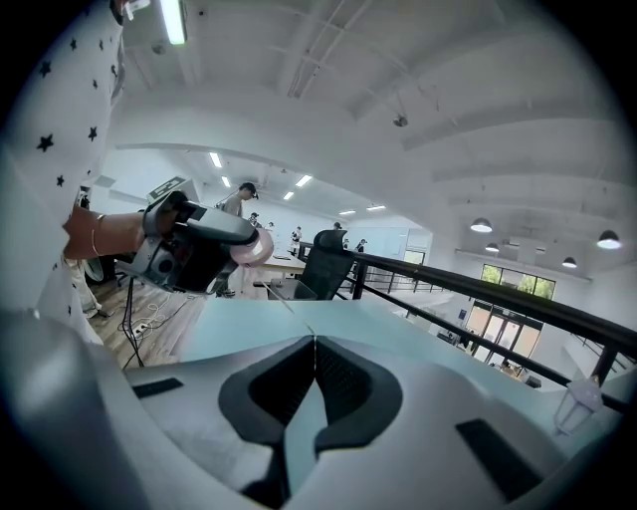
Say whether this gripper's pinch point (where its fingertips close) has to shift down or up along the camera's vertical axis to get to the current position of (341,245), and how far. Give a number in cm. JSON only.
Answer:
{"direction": "up", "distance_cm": 14.0}

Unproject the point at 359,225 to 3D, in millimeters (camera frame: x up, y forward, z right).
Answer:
(1240, 5479, 1556)

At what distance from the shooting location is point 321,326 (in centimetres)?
48.4

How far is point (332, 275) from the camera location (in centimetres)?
101.3

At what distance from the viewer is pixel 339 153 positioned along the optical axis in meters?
2.282

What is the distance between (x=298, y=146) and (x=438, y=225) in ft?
15.148

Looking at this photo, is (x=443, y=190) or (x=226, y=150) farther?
(x=443, y=190)

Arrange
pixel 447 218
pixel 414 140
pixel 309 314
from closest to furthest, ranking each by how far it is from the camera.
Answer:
1. pixel 309 314
2. pixel 414 140
3. pixel 447 218

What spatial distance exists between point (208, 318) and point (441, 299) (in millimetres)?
6827

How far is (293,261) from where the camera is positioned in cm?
184.0

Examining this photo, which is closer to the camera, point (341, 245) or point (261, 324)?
point (261, 324)

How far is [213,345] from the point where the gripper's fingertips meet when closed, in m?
0.329

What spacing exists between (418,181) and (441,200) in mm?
1409

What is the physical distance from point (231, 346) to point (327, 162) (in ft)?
8.825

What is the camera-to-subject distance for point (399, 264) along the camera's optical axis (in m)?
0.792

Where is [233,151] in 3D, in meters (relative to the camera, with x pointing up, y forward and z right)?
(1.531, 1.717, -1.221)

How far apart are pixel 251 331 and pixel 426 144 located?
410.5cm

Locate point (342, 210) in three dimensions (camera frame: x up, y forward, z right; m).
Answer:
(1.726, 5.237, 0.878)

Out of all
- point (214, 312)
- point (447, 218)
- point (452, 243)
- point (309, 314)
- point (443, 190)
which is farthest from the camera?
point (452, 243)

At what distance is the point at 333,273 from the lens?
101.0cm

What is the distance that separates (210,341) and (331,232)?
98.7cm

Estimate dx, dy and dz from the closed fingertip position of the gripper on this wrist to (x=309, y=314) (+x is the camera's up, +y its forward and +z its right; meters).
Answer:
(-0.160, 0.445, -0.029)

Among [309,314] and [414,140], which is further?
[414,140]

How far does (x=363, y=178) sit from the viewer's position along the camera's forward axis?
2.590m

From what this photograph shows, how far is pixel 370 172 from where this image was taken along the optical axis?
260.7 cm

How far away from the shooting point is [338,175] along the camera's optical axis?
2.397 meters

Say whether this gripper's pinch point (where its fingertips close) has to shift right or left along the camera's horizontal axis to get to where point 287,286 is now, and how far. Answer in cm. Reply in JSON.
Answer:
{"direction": "left", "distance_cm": 23.9}
